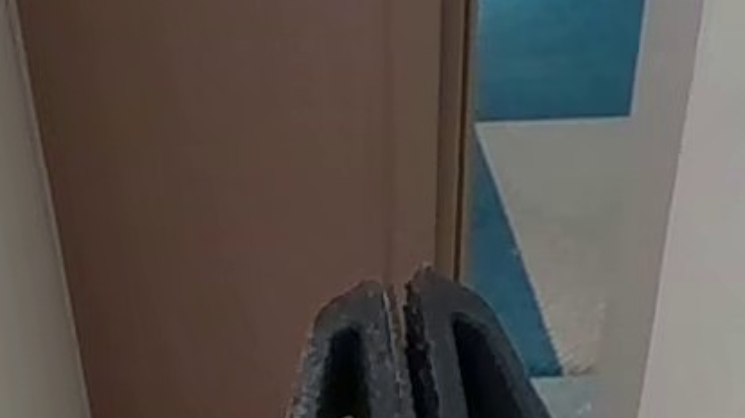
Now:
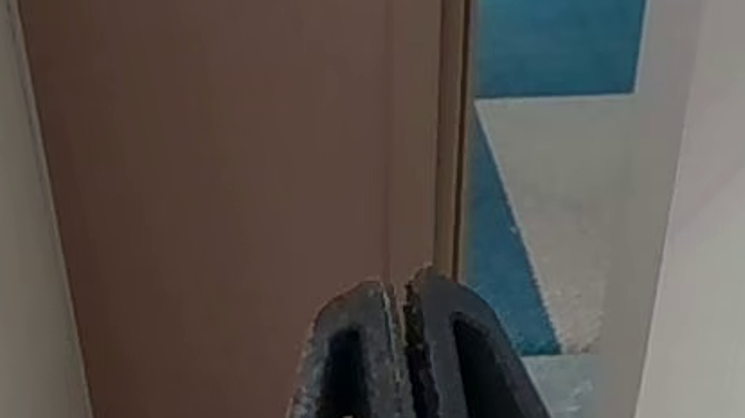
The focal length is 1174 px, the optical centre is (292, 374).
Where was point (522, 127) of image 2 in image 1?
[522, 149]
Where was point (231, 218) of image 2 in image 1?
[232, 240]
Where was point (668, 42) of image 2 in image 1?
[665, 63]
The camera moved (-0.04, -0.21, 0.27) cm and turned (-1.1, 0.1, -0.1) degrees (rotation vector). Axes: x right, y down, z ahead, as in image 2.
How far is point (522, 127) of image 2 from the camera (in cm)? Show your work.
In image 1: (522, 149)
Lens distortion: small
Corrected for the turn = (522, 149) rotated by (1.1, -0.1, 0.1) degrees = (521, 126)
Parallax in x = 521 - 522 = -1 px, too small to triangulate
Estimated depth ~ 187.4 cm
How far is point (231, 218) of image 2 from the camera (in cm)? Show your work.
In image 1: (232, 240)
Lens distortion: small
Corrected for the turn = (232, 240) rotated by (1.1, -0.1, 0.1) degrees = (230, 217)
Parallax in x = 230 - 231 = -1 px, too small to triangulate
Estimated depth ~ 92.0 cm
